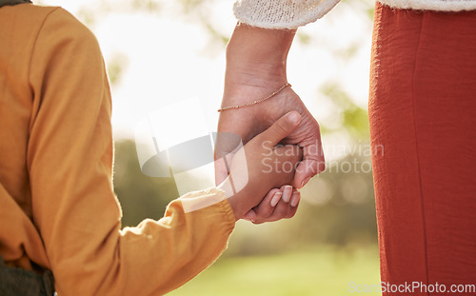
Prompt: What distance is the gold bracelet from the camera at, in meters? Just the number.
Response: 0.771

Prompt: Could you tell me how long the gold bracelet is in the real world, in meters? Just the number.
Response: 0.063

